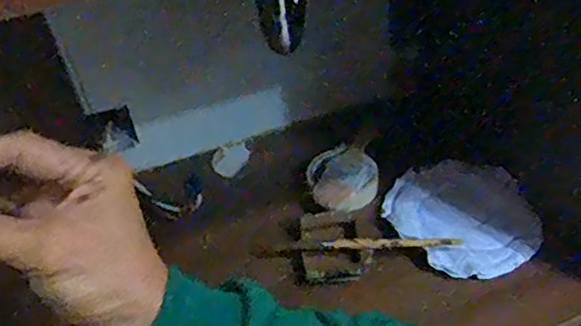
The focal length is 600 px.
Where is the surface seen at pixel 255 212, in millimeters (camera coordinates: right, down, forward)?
(-40, 57, 693)

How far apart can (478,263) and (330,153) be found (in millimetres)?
217

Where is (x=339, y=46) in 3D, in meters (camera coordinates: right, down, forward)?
(0.054, -0.127, 0.646)

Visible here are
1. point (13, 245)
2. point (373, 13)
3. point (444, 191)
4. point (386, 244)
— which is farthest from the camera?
point (444, 191)

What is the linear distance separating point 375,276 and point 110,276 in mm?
398

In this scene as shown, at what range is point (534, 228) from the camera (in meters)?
0.653

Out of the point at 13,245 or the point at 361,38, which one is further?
the point at 361,38

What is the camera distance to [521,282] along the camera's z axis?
0.623m

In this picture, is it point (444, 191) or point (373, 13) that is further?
point (444, 191)

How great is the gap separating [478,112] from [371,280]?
0.212 m

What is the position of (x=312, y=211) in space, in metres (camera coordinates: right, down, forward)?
(0.026, 0.056, 0.689)

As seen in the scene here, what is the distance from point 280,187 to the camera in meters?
0.711

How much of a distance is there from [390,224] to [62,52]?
0.416m

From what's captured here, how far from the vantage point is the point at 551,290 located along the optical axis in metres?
0.622

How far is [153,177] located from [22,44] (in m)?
0.206

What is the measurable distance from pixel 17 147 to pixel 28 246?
0.049 meters

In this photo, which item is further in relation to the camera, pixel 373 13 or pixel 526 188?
pixel 526 188

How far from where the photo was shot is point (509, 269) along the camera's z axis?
0.627 meters

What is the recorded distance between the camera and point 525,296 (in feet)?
2.040

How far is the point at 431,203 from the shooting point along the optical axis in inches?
27.65

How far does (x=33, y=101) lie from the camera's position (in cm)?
68.3

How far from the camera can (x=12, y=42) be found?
2.135ft

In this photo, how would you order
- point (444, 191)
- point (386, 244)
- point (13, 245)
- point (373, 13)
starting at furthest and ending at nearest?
point (444, 191) → point (386, 244) → point (373, 13) → point (13, 245)
